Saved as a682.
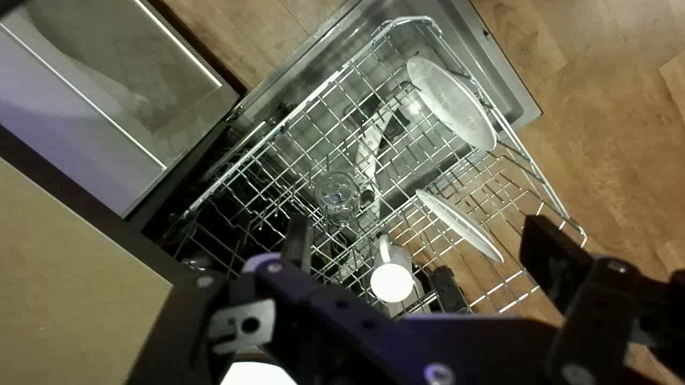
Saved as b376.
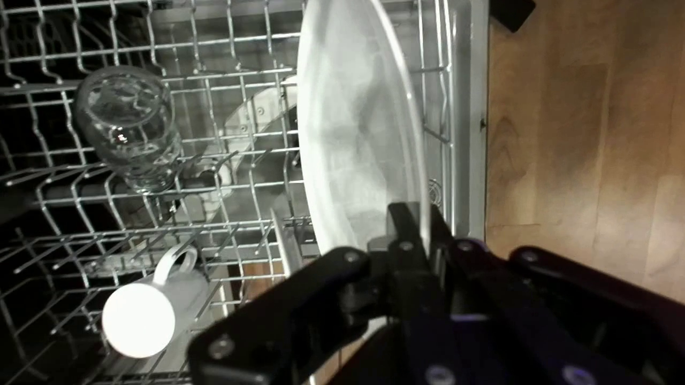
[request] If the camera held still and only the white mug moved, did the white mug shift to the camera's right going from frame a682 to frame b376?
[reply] no
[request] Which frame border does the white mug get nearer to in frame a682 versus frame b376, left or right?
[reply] right
